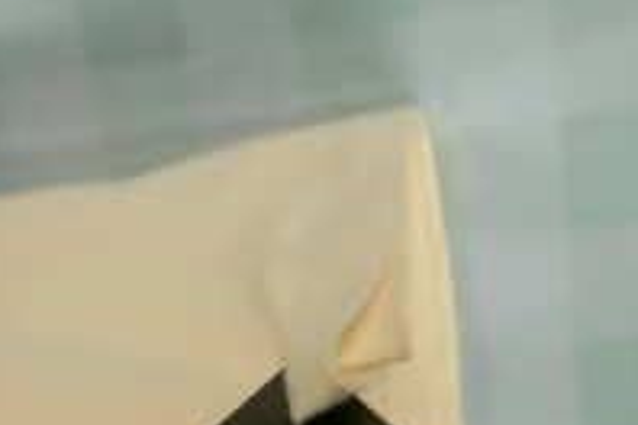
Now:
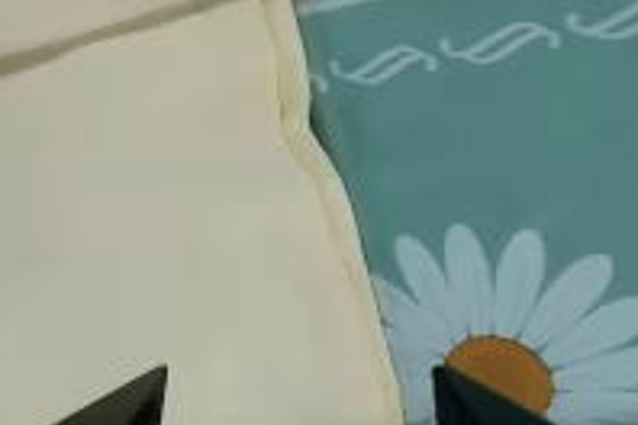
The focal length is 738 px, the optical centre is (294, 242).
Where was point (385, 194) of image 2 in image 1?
out of view
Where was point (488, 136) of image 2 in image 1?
out of view
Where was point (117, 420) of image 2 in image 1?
on the gripper
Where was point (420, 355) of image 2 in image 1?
out of view
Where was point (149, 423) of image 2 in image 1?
on the gripper
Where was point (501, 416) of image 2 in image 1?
on the gripper
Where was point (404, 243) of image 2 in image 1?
out of view
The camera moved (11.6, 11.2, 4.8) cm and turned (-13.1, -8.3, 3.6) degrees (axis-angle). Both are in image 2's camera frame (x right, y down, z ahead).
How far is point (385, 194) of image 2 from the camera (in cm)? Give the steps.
Same point in image 1: out of view, so can't triangulate
Depth by eye: about 25.9 cm
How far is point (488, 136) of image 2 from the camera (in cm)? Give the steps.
Same point in image 1: out of view, so can't triangulate
Depth by eye: about 23.6 cm
